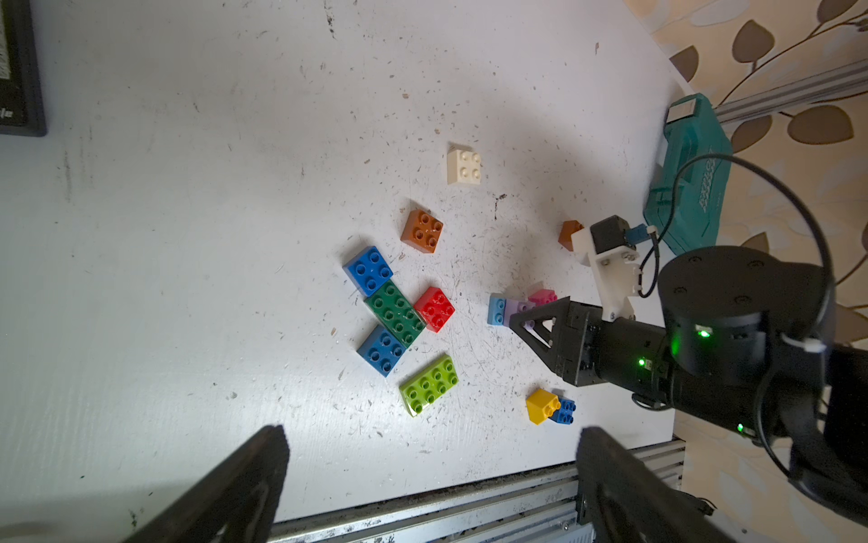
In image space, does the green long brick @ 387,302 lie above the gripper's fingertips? Yes.
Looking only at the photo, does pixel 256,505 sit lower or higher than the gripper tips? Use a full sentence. In the photo, pixel 256,505 appears lower than the gripper tips.
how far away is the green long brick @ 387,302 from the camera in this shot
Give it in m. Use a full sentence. From the lens, the green long brick @ 387,302 is about 0.289m away.
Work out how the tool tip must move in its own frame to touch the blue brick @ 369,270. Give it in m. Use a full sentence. The hand-frame displacement from the fingertips to the blue brick @ 369,270 is 0.056m left, 0.033m down and 0.178m forward.
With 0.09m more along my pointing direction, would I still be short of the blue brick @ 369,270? yes
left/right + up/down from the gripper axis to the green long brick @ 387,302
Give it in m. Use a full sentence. The in-plane displacement from the gripper axis to the green long brick @ 387,302 amounts to 0.043m left and 0.067m down.
